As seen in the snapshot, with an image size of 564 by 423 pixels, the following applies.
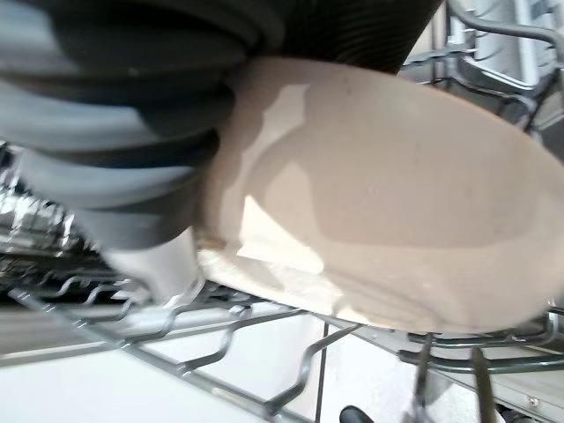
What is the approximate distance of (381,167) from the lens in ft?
0.276

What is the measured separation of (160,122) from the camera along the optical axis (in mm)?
60

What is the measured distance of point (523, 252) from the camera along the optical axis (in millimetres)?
90

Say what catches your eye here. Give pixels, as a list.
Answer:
- plate [387,202]

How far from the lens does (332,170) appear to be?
0.279 ft

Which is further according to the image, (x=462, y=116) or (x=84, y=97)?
(x=462, y=116)

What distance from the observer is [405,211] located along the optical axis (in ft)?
0.287

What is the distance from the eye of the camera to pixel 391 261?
0.095 m

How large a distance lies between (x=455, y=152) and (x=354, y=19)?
0.089 metres

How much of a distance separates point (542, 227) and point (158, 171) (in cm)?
11.7

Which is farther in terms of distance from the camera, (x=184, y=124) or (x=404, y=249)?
(x=404, y=249)

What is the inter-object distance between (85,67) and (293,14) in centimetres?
10.7

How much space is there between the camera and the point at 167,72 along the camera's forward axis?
0.175 ft

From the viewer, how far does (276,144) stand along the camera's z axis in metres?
0.083

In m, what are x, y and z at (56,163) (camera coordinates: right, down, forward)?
(-0.050, -0.015, 0.066)

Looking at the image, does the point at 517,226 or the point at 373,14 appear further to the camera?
the point at 373,14

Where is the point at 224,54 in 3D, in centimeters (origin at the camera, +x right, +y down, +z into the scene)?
(-0.9, -3.6, 5.8)

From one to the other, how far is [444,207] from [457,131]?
2.2cm
